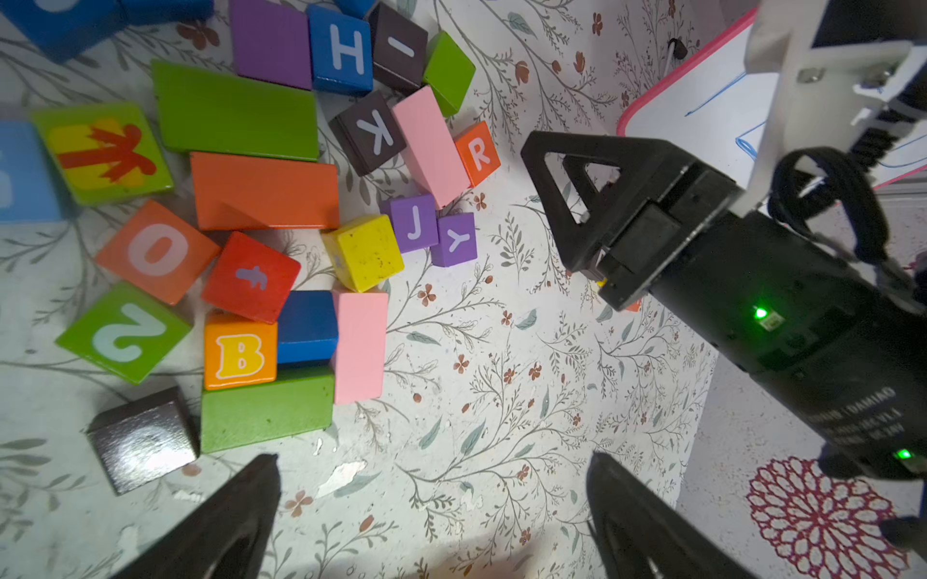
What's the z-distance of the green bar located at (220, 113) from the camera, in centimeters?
13.3 centimeters.
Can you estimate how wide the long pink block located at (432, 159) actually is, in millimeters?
32 millimeters.
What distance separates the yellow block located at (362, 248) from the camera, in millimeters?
161 millimeters.
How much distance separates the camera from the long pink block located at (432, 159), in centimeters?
19.2 centimeters.
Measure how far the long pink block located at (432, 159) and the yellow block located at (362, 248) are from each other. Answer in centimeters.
7.0 centimeters.
